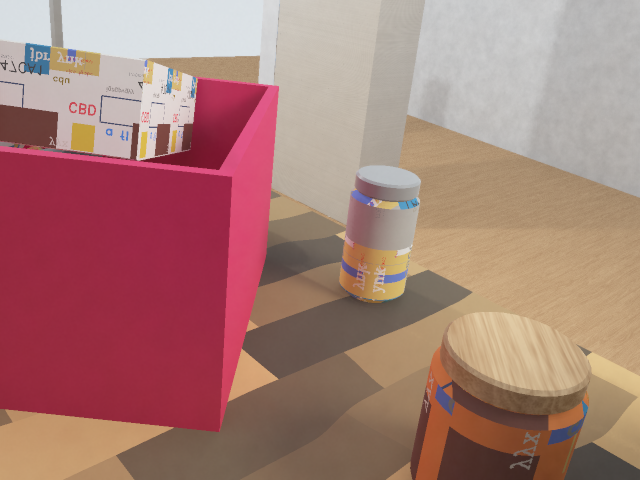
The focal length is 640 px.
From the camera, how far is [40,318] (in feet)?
1.221

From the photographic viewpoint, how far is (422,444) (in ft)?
1.178

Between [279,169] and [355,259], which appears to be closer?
[355,259]

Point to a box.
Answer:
[93, 102]

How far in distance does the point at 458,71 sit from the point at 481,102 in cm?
26.7

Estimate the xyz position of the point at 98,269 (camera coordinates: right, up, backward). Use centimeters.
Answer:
(-12.5, -1.7, -35.8)

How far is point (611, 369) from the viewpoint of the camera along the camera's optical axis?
20.27 inches

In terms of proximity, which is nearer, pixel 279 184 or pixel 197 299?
pixel 197 299

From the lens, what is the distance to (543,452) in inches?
12.56

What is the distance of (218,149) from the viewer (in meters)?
0.587

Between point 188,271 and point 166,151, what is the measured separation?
15.4 centimetres

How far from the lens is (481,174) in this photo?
3.267 metres

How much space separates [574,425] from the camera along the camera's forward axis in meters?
0.320

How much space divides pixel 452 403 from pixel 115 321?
0.196 meters

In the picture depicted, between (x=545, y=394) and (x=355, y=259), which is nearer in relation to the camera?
(x=545, y=394)

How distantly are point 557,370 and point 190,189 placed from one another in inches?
8.35

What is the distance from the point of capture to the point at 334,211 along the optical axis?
2479mm

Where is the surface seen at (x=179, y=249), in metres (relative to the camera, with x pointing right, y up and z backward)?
(-0.078, -0.005, -0.351)
